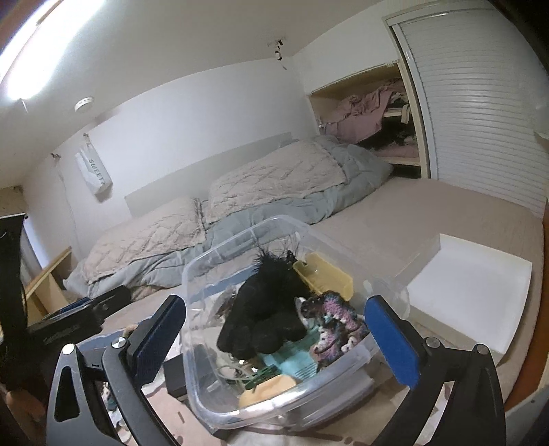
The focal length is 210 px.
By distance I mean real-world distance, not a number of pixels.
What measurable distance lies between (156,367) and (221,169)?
1270 millimetres

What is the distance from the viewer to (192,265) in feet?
1.44

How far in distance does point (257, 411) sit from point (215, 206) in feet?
2.85

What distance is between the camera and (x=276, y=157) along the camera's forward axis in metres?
1.05

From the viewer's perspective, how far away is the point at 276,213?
2.956 ft

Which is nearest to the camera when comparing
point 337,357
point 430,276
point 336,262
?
point 337,357

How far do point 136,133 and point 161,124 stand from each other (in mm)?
165

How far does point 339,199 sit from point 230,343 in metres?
0.78

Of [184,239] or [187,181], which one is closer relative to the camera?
[184,239]

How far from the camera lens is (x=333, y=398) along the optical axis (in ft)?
0.50

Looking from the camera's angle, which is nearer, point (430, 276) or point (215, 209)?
point (430, 276)

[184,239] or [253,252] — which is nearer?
[253,252]

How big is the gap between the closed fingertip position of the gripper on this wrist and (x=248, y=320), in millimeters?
212

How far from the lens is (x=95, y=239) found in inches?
39.11

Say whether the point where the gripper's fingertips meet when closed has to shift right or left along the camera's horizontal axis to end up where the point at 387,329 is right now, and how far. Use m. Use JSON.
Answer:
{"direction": "right", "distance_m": 0.049}

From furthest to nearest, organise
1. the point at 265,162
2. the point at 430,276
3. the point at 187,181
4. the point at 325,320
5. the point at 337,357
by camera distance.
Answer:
the point at 187,181 > the point at 265,162 > the point at 430,276 > the point at 325,320 > the point at 337,357

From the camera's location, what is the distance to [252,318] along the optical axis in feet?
1.03

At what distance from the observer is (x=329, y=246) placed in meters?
0.32

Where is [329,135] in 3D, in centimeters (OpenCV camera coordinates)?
(34.9, -67.2, 126.5)

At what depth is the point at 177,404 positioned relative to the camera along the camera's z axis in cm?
30.5

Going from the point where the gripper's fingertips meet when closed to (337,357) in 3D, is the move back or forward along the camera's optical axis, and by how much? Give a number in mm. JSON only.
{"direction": "forward", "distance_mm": 77}

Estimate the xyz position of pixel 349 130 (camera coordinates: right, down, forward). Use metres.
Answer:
(0.440, -0.641, 1.120)

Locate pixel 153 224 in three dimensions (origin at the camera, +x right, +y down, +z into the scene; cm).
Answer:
(-55.3, -5.2, 83.9)

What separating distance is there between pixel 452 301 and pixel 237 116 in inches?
54.05

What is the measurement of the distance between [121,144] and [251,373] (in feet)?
4.36

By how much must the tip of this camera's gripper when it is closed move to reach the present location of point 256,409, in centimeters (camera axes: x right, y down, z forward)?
(-1.9, 11.7, 1.2)

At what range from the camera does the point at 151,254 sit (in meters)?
0.77
